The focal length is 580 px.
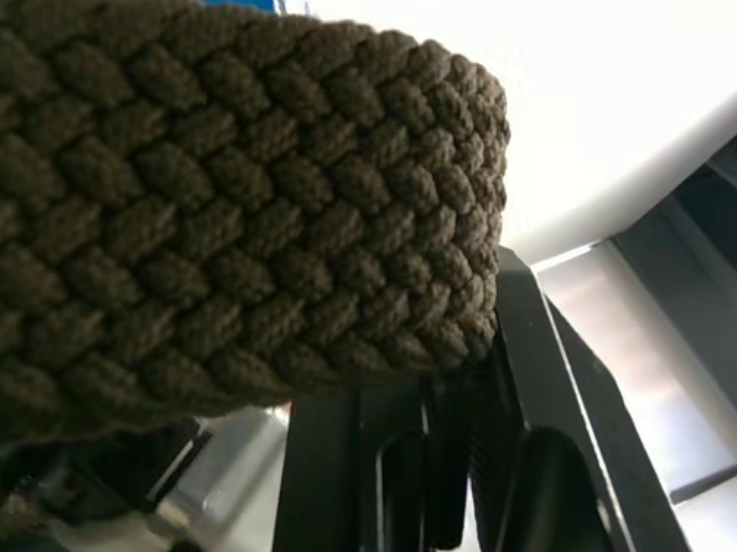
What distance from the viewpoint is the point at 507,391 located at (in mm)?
64

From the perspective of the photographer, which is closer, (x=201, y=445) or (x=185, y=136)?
(x=185, y=136)

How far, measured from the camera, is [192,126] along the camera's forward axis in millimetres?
58

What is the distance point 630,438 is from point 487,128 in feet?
0.126

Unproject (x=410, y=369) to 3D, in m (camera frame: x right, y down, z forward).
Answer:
(0.004, 0.010, 0.062)

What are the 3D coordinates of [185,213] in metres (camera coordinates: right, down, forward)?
(-0.018, -0.006, 0.058)

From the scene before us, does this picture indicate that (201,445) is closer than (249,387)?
No

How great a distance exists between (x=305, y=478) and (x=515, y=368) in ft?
0.085

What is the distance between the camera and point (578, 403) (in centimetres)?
6.2

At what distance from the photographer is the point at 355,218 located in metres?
0.061

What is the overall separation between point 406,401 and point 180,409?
0.024 meters

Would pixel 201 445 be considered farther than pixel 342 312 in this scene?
Yes

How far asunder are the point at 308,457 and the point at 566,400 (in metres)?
0.029

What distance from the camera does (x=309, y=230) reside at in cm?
6.0

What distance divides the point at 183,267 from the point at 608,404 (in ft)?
0.160

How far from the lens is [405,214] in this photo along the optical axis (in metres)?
0.062

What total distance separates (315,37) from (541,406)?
4.6 centimetres

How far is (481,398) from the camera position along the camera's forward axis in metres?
0.068

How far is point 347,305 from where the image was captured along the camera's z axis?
0.198ft

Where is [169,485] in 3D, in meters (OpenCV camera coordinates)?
(-0.055, 0.058, 0.162)

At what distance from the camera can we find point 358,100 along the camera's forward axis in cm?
6.1
